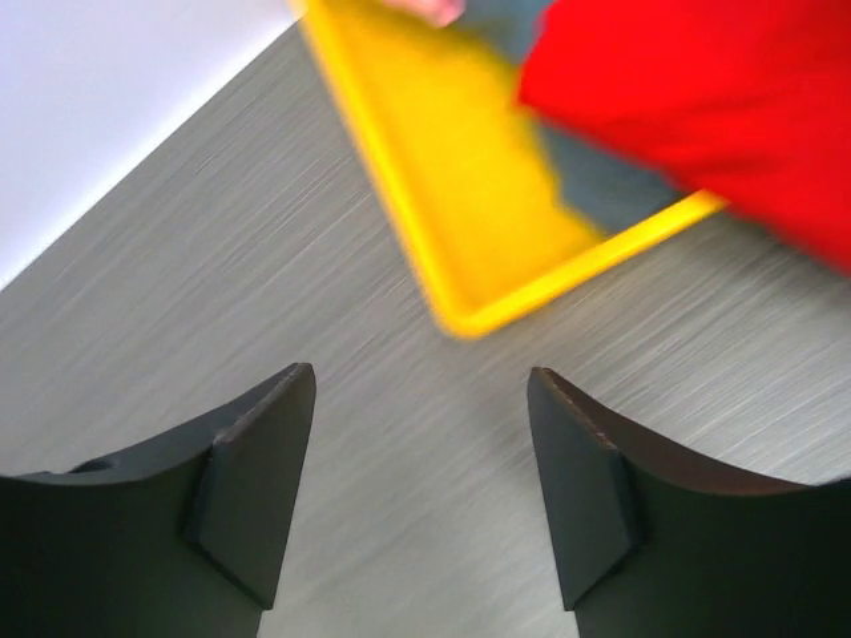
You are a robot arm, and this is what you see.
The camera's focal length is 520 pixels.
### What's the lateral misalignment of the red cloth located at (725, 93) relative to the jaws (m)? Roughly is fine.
0.14 m right

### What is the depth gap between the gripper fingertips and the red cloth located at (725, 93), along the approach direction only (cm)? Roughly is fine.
roughly 16 cm

